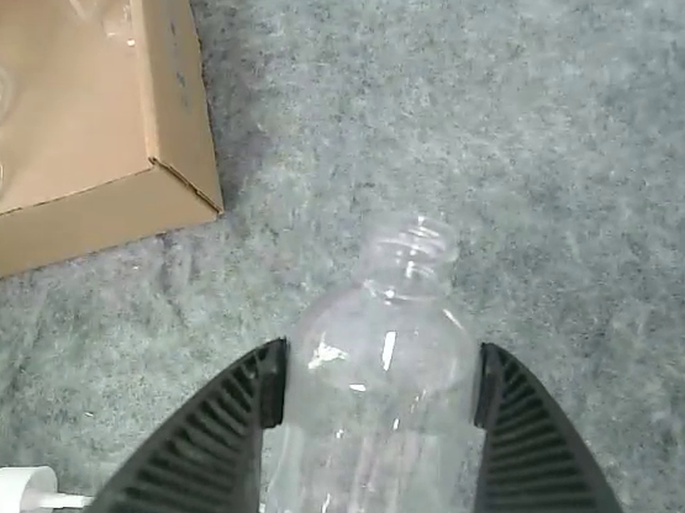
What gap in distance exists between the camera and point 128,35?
0.286 metres

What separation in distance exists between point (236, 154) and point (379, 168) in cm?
6.8

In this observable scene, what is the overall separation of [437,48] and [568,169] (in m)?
0.081

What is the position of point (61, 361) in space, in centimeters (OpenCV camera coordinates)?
(-12.0, 4.5, 24.4)

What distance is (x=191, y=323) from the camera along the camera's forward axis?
241mm

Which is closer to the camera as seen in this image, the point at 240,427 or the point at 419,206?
the point at 240,427

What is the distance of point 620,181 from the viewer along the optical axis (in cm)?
22.6

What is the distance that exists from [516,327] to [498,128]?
3.44 inches

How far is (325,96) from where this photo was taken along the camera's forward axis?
10.14 inches

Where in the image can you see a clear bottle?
[416,254]

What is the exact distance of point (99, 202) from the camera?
0.213 m

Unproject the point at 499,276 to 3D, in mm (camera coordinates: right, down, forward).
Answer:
(64, 8, 223)

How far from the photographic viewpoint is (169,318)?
0.243 m

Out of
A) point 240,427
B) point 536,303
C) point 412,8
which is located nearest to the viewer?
point 240,427

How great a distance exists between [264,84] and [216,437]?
0.655 ft

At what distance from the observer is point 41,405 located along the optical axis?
23.8 centimetres

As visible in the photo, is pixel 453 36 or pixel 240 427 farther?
pixel 453 36

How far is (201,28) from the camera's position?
0.944 ft
